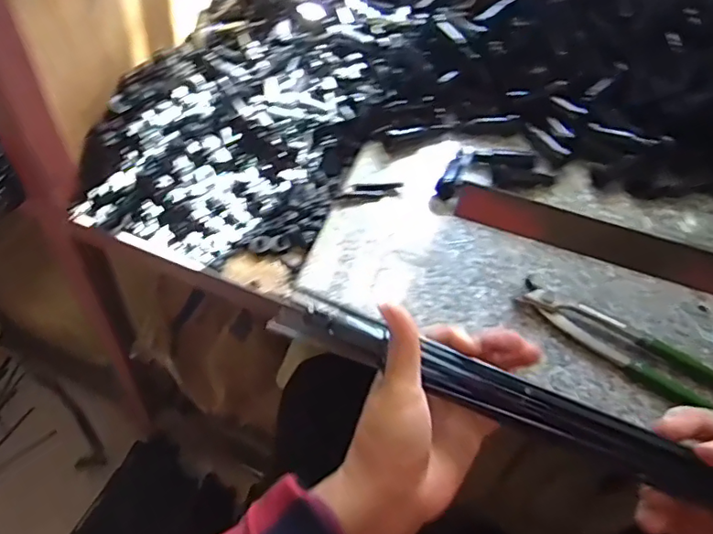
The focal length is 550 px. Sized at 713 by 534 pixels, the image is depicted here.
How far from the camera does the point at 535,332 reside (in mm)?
518

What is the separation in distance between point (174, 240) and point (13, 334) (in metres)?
0.872

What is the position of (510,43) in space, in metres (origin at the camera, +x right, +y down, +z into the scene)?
(0.168, -0.253, 0.653)

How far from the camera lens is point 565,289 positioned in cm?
54.8

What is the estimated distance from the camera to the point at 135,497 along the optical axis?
1010 millimetres

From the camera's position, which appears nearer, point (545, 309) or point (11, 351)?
point (545, 309)

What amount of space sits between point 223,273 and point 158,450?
0.736m

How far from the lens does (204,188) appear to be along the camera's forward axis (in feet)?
1.738

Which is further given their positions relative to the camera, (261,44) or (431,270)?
(261,44)

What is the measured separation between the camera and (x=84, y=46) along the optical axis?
46.0 cm

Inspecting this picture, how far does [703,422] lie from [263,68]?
507 mm

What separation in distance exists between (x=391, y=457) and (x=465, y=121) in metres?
0.446

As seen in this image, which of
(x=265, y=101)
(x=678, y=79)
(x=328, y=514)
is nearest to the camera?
(x=328, y=514)

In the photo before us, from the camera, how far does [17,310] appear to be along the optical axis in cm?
113.4

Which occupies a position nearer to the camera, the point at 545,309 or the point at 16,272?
the point at 545,309

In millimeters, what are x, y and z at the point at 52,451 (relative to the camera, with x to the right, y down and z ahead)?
(-707, 431, 1193)

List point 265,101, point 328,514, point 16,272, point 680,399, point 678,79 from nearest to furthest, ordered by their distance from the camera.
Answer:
point 328,514
point 680,399
point 265,101
point 678,79
point 16,272

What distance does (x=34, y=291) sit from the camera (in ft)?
3.741

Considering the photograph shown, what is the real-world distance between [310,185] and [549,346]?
0.919 ft

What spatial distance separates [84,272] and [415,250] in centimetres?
37.0

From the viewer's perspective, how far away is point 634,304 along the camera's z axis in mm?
551

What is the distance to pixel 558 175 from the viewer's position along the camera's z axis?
0.634m

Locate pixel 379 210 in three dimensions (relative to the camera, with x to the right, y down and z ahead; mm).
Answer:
(20, -57, 569)
